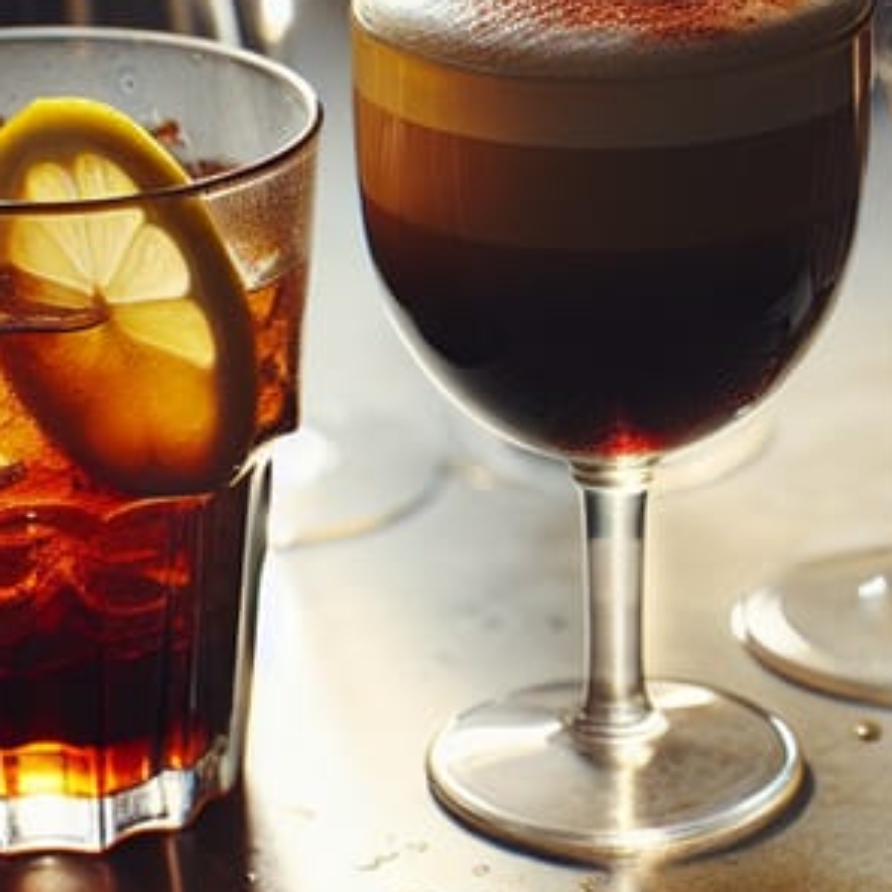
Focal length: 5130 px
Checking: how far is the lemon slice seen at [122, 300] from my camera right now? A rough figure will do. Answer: About 0.78 m.
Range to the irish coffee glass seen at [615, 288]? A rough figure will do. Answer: 0.77 m, roughly.
